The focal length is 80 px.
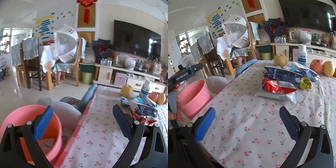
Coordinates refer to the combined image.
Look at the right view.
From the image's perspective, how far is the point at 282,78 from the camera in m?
0.234

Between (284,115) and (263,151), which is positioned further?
(263,151)

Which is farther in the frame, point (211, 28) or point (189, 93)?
point (211, 28)

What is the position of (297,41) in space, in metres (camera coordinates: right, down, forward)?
(0.781, -0.735, 1.058)

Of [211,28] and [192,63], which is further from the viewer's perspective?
[192,63]

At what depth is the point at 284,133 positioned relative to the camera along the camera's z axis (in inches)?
5.84

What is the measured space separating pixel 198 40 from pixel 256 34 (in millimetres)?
1124

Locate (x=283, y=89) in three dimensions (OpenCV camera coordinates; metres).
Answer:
(0.090, 0.015, 0.218)

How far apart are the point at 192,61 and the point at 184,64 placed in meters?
0.400

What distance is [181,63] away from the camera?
204.1 cm

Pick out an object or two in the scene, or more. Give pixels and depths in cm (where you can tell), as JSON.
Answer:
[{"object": "yellow wrapper", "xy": [305, 83], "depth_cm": 24.2}, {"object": "red packet", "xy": [277, 87], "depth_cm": 22.2}, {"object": "dark blue bag", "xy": [283, 75], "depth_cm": 23.0}, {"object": "red apple", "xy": [316, 66]}, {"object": "cherry-print tablecloth", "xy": [254, 122], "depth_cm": 19.2}, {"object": "white bottle", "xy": [302, 55], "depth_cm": 30.6}]

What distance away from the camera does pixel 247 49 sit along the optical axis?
1.368m

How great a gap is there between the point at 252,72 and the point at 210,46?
1.089 meters

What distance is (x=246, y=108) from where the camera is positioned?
0.776 feet

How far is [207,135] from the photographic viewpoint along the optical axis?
0.169m

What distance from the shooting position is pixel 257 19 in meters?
1.300

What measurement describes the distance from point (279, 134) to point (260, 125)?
0.054 meters

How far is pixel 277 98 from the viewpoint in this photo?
237 millimetres
